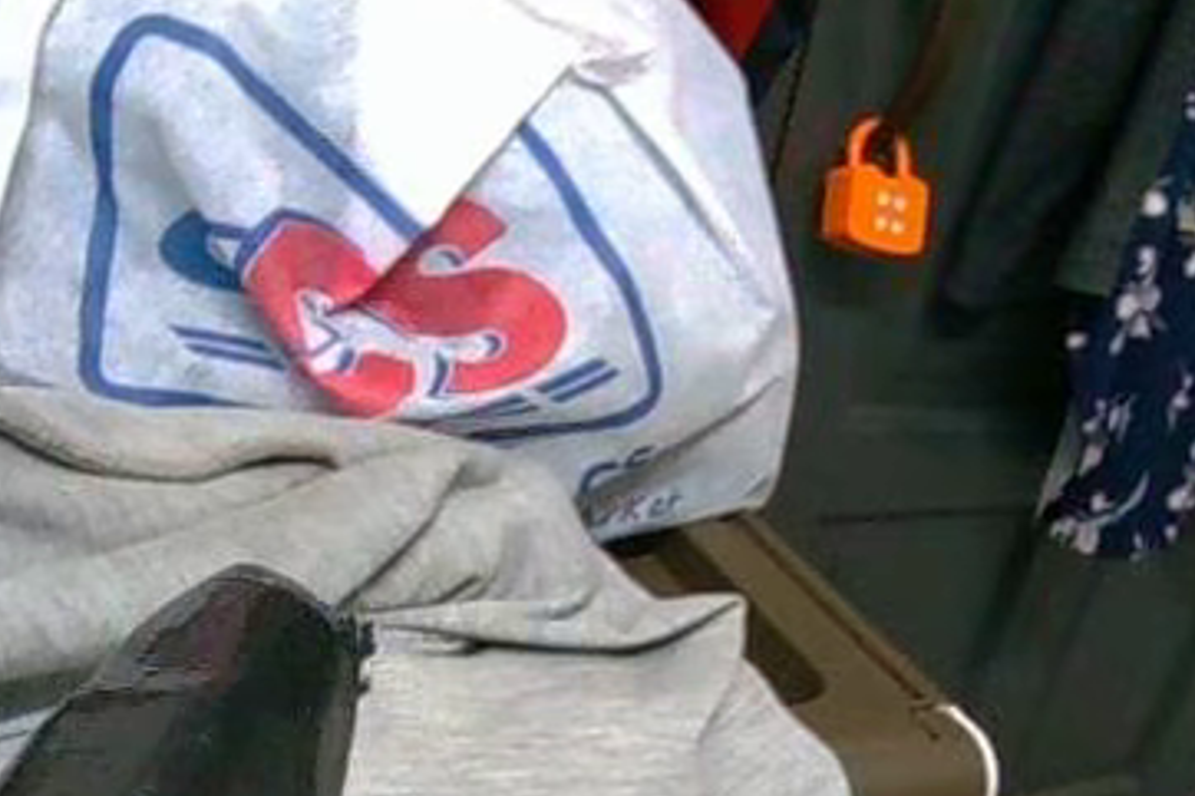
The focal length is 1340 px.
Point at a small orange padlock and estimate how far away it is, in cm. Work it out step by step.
Pixel: (873, 213)
Edges: (825, 181), (930, 193)
Span in the image = √((930 − 825)² + (193 − 181)²) = 106 px
Physical span ≈ 6.6 cm
Depth = focal length × physical span ÷ span in the image = 1340 × 6.6 ÷ 106 = 83.4 cm
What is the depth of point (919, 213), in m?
0.810
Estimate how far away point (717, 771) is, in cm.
30.5
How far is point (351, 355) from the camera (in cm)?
34.5
